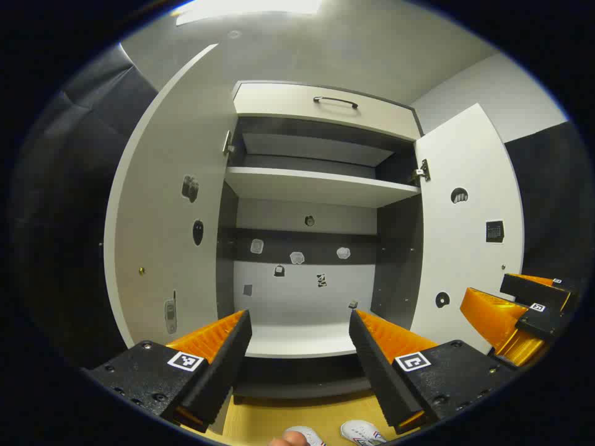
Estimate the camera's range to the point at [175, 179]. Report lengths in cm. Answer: About 18.1 cm
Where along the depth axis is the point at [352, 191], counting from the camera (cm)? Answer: About 47.1 cm
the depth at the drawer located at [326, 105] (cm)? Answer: About 42.1 cm
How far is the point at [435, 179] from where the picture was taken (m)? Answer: About 0.346 m
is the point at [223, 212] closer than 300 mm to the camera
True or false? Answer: False
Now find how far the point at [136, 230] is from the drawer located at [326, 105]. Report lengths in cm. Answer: About 50.2 cm
